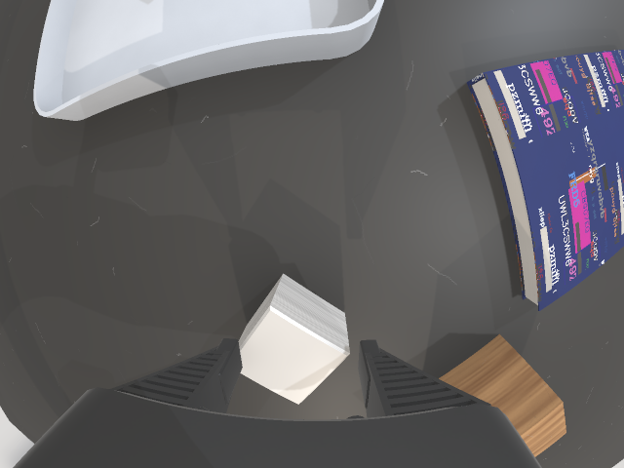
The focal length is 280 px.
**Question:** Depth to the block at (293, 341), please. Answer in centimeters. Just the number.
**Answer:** 11.0

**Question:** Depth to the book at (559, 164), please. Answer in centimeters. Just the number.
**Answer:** 10.8

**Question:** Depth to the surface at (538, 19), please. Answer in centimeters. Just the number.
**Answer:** 10.4

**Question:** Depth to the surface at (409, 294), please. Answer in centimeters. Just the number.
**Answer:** 14.6

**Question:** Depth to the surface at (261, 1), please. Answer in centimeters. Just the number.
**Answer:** 11.3

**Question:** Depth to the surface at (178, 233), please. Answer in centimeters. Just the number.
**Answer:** 14.5

